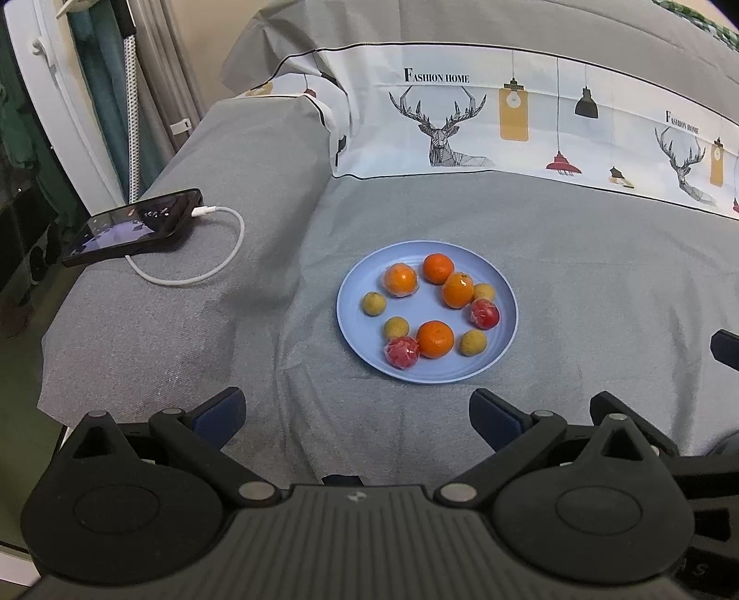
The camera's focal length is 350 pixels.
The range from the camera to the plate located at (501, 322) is 35 cm.
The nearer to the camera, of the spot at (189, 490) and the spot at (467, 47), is the spot at (189, 490).
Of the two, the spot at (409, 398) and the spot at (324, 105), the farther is the spot at (324, 105).
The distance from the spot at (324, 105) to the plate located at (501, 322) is 43 cm.
